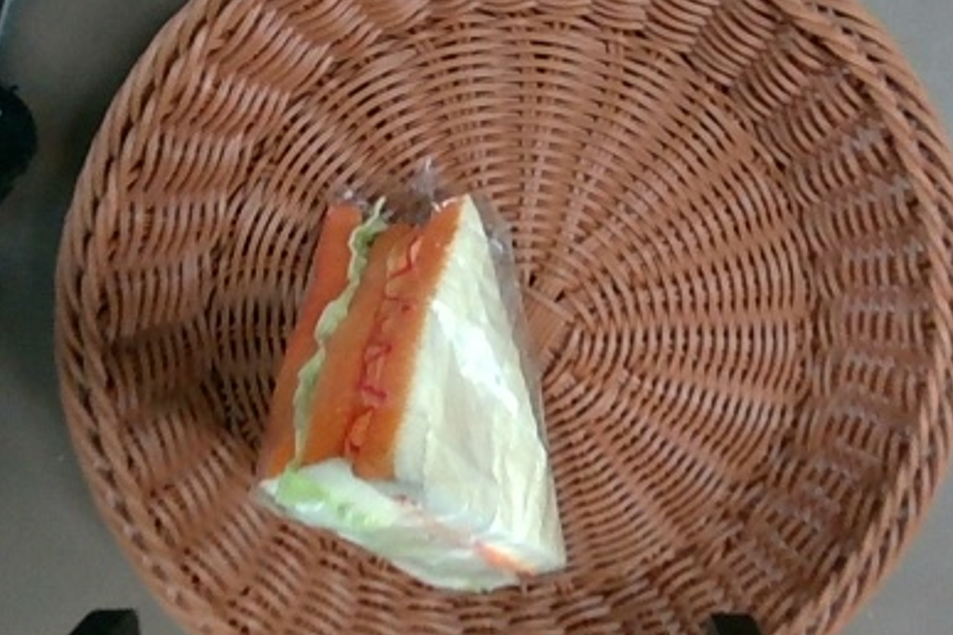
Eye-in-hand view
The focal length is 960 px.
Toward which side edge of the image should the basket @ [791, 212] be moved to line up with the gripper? left
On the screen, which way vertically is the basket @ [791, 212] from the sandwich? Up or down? up
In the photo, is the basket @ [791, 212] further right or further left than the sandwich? right
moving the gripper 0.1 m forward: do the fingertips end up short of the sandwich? no
